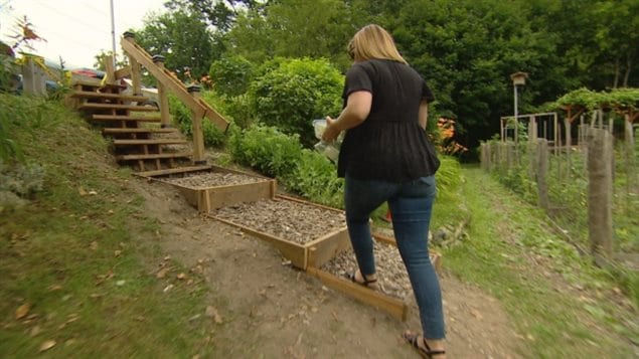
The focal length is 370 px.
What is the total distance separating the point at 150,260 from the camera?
249 cm

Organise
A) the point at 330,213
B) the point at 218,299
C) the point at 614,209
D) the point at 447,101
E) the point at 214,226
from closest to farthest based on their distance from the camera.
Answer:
the point at 218,299, the point at 214,226, the point at 330,213, the point at 614,209, the point at 447,101

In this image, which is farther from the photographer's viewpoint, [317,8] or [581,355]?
[317,8]

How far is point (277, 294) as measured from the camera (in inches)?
94.3

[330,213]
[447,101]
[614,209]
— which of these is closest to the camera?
[330,213]

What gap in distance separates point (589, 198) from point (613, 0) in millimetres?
21875

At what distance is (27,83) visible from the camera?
4.71 meters

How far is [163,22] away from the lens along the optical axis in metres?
31.7

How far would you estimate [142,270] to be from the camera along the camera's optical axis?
2.39m

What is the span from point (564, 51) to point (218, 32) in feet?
78.5

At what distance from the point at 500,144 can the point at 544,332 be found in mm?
8502

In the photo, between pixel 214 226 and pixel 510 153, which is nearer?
pixel 214 226

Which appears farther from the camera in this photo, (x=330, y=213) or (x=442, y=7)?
(x=442, y=7)

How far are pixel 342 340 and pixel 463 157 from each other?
18.7 metres

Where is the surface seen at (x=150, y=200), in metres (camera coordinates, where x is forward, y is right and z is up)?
(3.31, -1.50, -0.19)

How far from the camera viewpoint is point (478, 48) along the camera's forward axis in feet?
59.7

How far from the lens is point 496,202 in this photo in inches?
274

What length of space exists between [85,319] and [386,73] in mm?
1965

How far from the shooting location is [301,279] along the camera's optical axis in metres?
2.60

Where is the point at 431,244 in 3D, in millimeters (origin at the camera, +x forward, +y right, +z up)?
(4004, 1203, -704)

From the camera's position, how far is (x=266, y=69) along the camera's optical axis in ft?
22.2

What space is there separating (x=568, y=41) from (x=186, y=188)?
23.8 metres

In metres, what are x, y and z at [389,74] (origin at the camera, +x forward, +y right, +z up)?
(1.86, 0.35, 0.52)
